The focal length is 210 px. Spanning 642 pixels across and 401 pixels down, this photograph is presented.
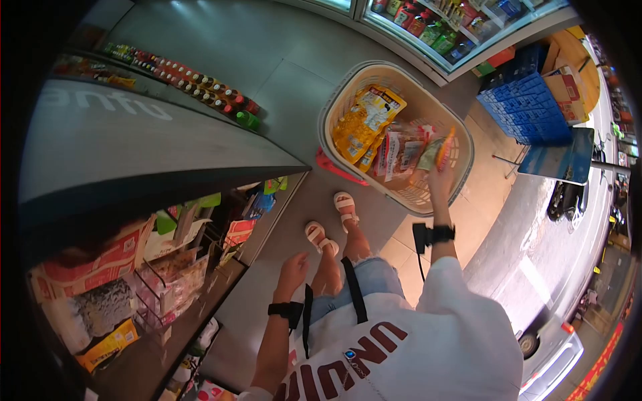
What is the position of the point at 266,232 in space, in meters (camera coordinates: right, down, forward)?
(-0.358, 0.123, 1.071)

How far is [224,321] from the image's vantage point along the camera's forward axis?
136.5cm

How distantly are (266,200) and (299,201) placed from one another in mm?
353

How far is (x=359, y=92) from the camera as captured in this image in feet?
1.813

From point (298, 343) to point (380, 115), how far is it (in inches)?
24.70

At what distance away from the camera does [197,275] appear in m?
0.470

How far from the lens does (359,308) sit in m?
0.423

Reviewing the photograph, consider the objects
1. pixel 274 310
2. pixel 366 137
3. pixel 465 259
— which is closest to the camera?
pixel 274 310

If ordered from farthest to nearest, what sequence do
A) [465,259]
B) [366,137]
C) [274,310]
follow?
[465,259]
[366,137]
[274,310]

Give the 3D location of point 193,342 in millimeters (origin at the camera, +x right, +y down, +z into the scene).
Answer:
(-514, 490, 509)

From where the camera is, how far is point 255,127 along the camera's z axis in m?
1.021

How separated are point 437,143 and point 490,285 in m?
2.328

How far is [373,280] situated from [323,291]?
0.662 feet

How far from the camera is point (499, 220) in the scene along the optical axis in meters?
1.540

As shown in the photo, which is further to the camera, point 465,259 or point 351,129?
point 465,259

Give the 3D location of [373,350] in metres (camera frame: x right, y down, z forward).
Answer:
(0.054, 0.181, 0.215)

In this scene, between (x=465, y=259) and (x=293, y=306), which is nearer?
(x=293, y=306)

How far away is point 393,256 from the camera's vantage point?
134.4 cm

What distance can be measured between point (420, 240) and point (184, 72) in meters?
1.565

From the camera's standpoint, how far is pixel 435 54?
82.4 cm

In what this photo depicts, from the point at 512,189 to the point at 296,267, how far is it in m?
2.165

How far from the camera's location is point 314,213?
1.186 meters
